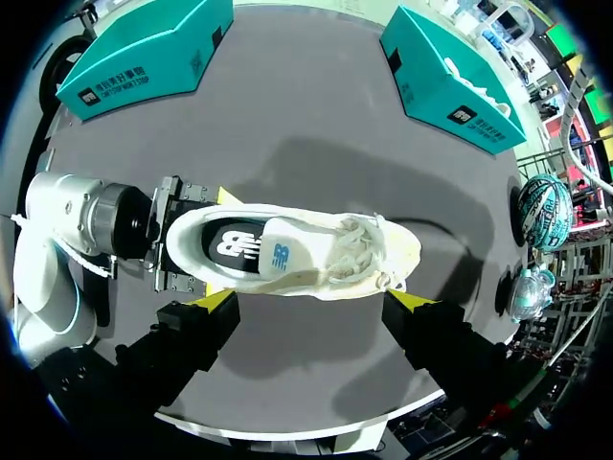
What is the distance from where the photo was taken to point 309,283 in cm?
19.8

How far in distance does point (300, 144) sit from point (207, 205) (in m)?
0.157

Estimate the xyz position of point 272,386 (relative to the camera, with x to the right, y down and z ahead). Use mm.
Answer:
(-59, 253, 230)

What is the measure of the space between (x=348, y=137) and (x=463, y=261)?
1.067ft

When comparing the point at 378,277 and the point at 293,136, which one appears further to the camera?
the point at 293,136

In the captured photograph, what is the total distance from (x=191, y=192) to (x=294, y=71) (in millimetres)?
282

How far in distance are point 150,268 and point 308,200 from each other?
0.221 metres

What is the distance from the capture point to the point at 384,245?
19.7 centimetres

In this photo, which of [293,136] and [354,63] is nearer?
[293,136]

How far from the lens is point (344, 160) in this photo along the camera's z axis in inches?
11.48

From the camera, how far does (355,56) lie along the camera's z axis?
0.335 meters

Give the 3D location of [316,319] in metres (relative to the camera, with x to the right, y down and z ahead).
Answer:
(0.008, 0.135, 0.256)

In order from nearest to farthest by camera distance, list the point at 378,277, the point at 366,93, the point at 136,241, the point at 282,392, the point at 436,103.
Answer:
the point at 136,241 → the point at 378,277 → the point at 282,392 → the point at 436,103 → the point at 366,93

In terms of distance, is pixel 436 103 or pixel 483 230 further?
pixel 483 230

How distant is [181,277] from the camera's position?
0.185 meters

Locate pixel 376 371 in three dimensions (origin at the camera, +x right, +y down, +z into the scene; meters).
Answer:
(0.112, 0.254, 0.261)

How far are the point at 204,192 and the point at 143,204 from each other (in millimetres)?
75

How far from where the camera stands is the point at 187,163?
0.817ft

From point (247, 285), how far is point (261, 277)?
0.075 feet

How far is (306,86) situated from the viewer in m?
0.299

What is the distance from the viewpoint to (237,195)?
258 millimetres

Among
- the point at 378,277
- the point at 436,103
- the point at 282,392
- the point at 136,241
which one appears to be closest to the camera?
the point at 136,241

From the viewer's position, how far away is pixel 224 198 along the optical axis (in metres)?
0.216
